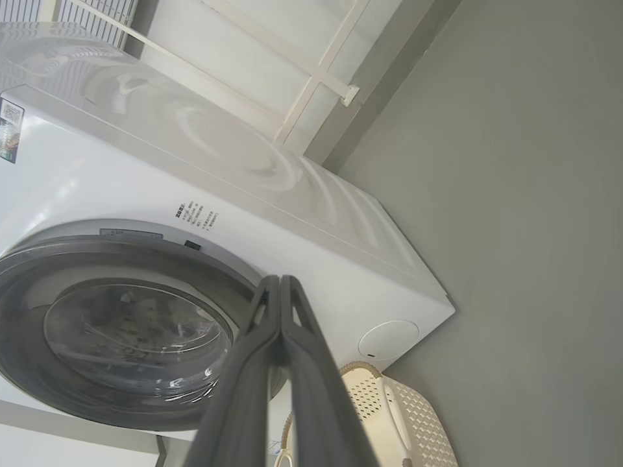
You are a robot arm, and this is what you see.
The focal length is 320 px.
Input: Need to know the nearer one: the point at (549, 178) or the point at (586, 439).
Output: The point at (586, 439)
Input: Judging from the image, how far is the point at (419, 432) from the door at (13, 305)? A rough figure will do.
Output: 56 centimeters
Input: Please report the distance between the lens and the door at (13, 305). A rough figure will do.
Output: 35 centimeters
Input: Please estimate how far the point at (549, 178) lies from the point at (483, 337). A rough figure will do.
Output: 26 centimeters
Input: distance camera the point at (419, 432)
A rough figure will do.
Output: 43 centimeters
